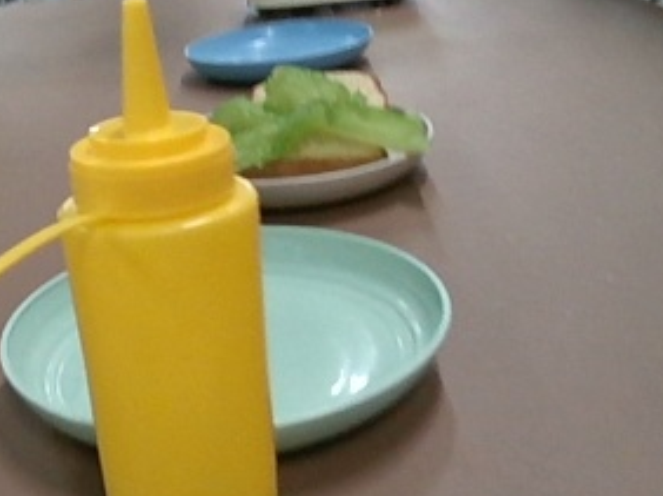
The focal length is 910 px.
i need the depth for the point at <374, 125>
About 0.624 meters.
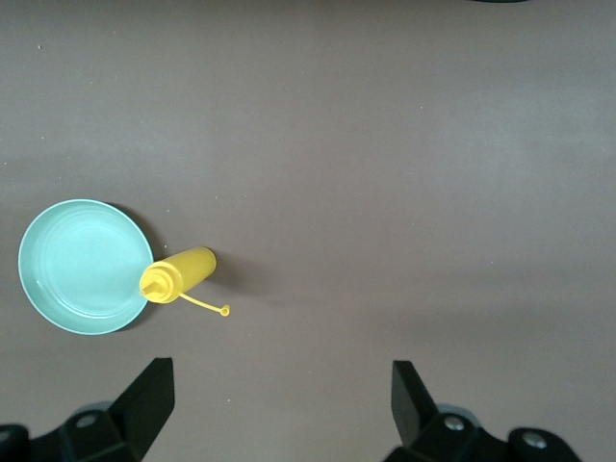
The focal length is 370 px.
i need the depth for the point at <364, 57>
About 0.509 meters.
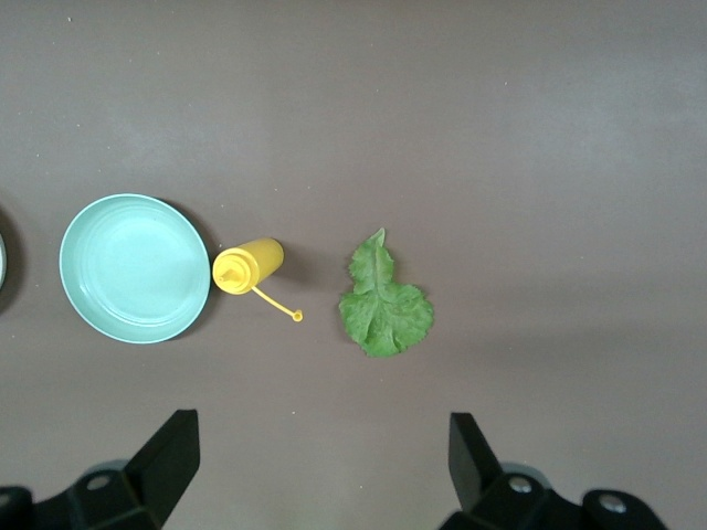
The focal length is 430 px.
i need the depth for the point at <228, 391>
About 0.602 meters.
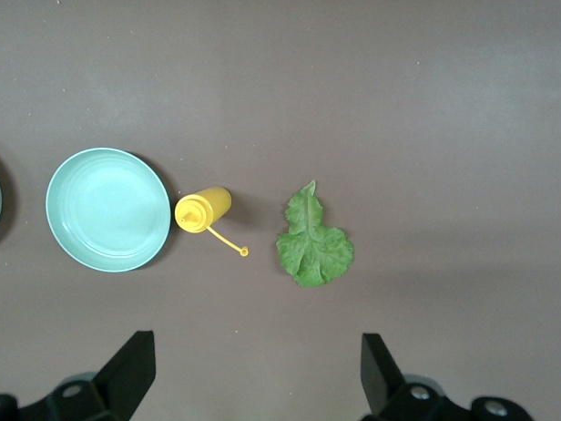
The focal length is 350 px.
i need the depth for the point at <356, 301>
About 0.585 meters.
